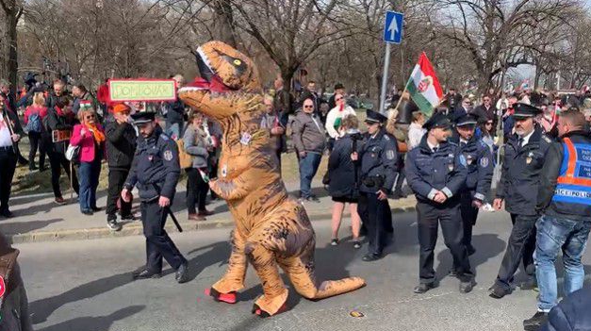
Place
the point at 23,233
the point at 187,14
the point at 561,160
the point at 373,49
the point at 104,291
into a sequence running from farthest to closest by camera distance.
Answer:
the point at 373,49 > the point at 187,14 > the point at 23,233 > the point at 104,291 > the point at 561,160

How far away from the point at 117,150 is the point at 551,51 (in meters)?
20.9

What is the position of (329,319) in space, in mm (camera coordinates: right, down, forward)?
(300, 1357, 5017)

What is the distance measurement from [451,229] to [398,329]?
1.26 metres

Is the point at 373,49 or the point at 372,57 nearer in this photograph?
the point at 373,49

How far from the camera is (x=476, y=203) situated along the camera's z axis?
6040mm

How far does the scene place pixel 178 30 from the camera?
11640 mm

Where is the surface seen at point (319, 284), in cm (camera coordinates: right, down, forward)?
(23, 115, 549)

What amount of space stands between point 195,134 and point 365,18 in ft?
25.4

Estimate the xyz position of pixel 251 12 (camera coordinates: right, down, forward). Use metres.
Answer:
(-0.88, -3.02, 11.21)

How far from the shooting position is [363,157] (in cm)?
692

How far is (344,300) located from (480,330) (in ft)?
4.18

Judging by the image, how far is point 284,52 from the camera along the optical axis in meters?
12.8

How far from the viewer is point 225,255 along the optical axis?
6.94 meters

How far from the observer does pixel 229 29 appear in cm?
1052

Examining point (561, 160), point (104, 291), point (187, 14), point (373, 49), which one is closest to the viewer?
point (561, 160)

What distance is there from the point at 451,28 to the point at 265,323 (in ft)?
62.4

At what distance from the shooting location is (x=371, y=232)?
6.89 m

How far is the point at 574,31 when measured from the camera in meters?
23.3

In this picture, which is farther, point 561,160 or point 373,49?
point 373,49

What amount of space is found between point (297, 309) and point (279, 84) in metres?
8.71

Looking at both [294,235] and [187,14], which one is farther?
[187,14]

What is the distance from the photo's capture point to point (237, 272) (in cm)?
537
